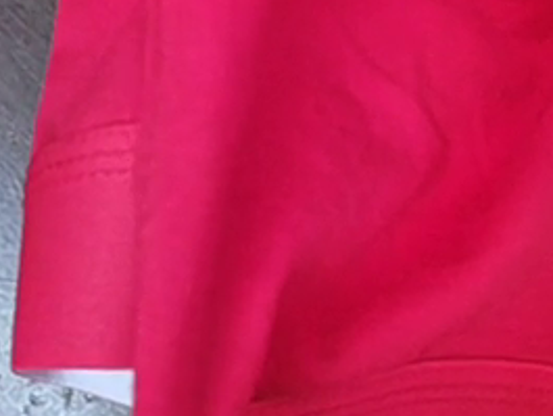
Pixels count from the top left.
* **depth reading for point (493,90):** 124 millimeters.
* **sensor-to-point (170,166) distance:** 103 millimeters.
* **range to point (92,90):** 109 millimeters.
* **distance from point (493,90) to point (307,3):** 37 millimeters.
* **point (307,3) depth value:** 118 millimeters.
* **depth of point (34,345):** 107 millimeters.
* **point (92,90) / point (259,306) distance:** 44 millimeters.
